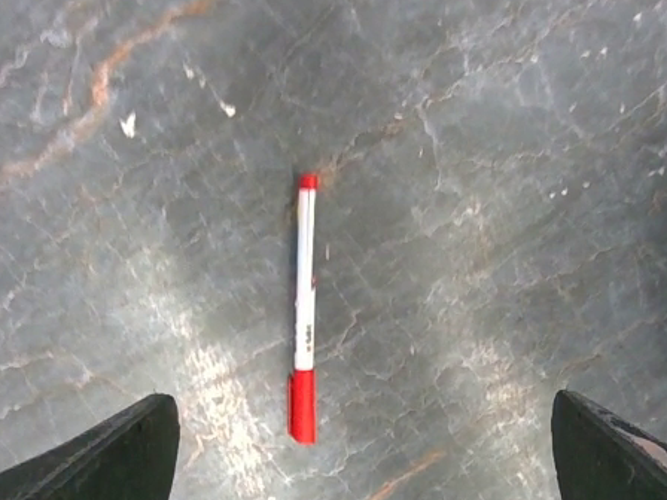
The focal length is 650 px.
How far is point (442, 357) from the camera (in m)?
0.362
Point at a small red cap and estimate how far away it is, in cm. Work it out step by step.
Position in the image: (301, 381)
Opposite edges: (302, 371), (302, 442)
Size in the image = 442 - 371 = 71 px
Actual size: about 3.9 cm
Distance = focal length * actual size / size in the image = 650 * 3.9 / 71 = 35.7 cm
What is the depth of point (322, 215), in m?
0.333
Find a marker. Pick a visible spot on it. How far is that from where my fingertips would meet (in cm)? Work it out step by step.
Where the fingertips would meet: pixel (361, 405), depth: about 14.9 cm
Marker: pixel (305, 284), depth: about 33.3 cm
Ahead = object depth - fingertip depth = 33.3 - 14.9 = 18.4 cm
Right of the fingertips: about -3.1 cm
Down from the fingertips: about -3.9 cm
Total distance = sqrt(ahead^2 + right^2 + down^2) = sqrt(18.4^2 + (-3.1)^2 + (-3.9)^2) = 19.1 cm
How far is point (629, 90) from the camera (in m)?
0.353
